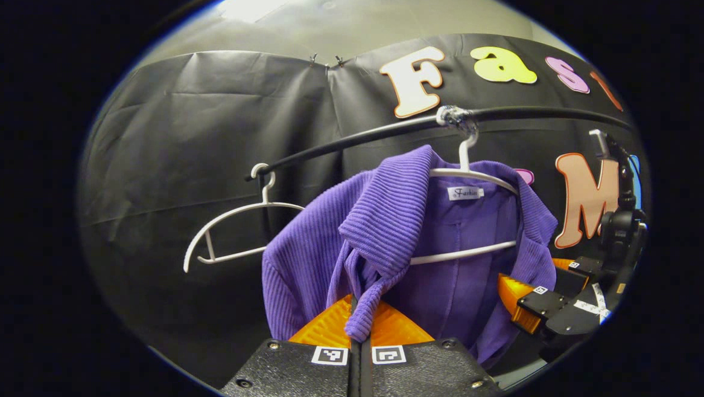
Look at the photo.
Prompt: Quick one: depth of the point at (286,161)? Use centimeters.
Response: About 31.3 centimeters from the camera.

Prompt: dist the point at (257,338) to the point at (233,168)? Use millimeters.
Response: Looks like 578 millimeters.

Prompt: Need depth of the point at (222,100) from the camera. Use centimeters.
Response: Looks like 41.5 centimeters.

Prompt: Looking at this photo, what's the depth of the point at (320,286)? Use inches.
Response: The point at (320,286) sits about 5.1 inches away.

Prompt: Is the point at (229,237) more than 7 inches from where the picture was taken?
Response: yes

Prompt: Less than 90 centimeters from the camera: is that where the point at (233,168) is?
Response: yes

